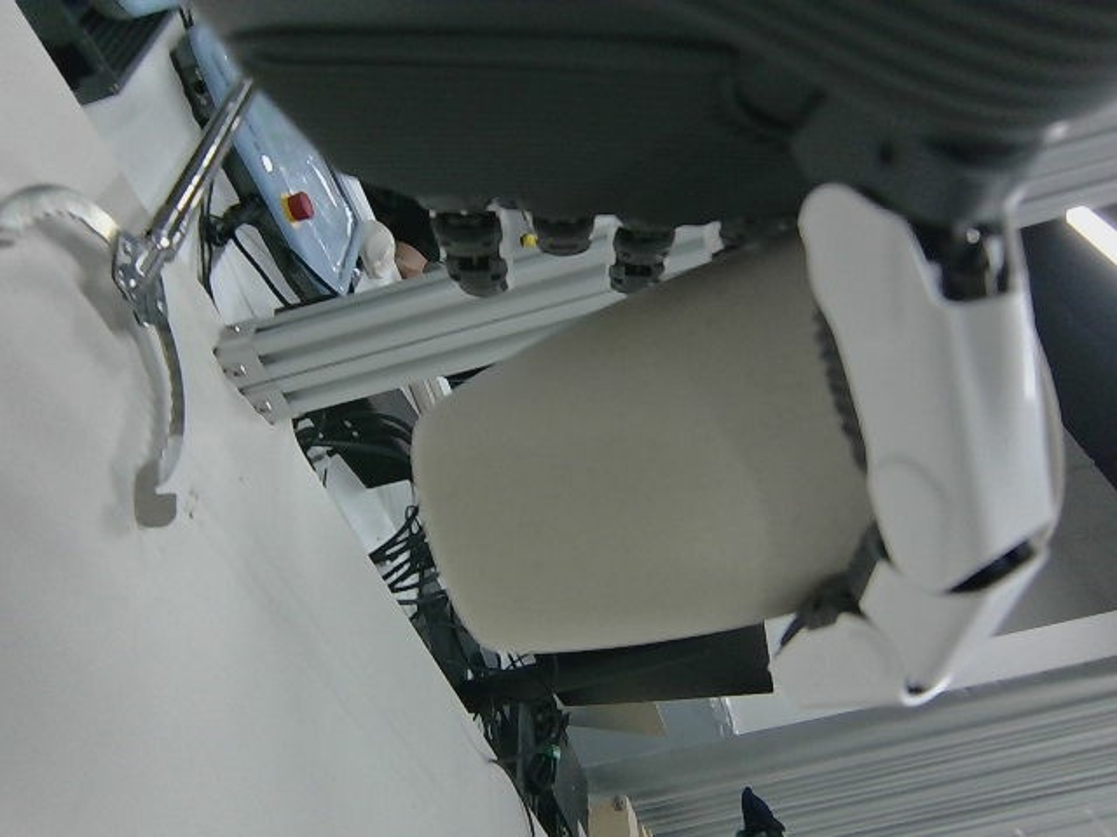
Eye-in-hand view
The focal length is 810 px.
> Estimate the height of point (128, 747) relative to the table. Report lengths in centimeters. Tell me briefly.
Relative to the table, the height of point (128, 747) is 0.0 centimetres.
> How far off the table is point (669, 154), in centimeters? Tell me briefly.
Point (669, 154) is 27.3 centimetres above the table.
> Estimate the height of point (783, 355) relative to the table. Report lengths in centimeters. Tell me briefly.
Point (783, 355) is 28.3 centimetres above the table.
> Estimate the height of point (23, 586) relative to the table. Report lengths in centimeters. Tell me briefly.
Measured up from the table, point (23, 586) is at 0.0 centimetres.
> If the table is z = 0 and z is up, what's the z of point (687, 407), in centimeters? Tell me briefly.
Relative to the table, the height of point (687, 407) is 26.9 centimetres.
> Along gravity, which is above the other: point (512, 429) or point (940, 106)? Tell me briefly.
Of point (512, 429) and point (940, 106), point (940, 106) is higher.
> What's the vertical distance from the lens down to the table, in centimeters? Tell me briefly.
The camera is 26.6 centimetres above the table.
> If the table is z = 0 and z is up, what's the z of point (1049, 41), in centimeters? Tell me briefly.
Point (1049, 41) is 29.8 centimetres above the table.
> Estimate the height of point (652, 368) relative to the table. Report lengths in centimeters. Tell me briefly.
Point (652, 368) is 26.6 centimetres above the table.
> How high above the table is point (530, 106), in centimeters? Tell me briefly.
Point (530, 106) is 26.0 centimetres above the table.
